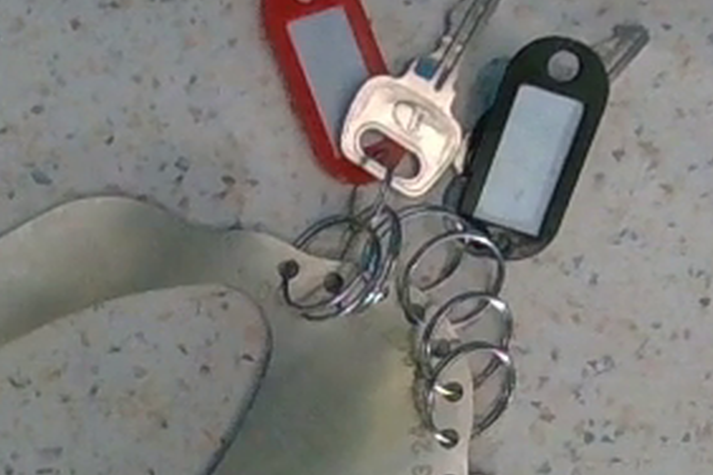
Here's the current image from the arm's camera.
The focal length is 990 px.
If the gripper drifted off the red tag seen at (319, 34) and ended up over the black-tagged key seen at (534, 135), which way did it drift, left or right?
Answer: Right
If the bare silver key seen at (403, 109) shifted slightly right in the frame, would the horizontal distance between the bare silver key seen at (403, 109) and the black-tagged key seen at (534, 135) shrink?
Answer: Yes
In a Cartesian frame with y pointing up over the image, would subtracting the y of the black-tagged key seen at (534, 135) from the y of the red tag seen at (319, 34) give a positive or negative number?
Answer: Positive
